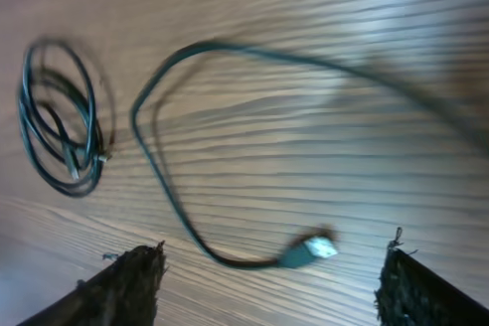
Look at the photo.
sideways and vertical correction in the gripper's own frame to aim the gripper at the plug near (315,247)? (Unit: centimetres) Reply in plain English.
The in-plane displacement from the gripper axis to the plug near (315,247) amounts to 2.6 centimetres right and 7.7 centimetres down.
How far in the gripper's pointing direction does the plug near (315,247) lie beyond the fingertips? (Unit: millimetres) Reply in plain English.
In the gripper's forward direction, the gap from the tips to the plug near (315,247) measures 92 millimetres.
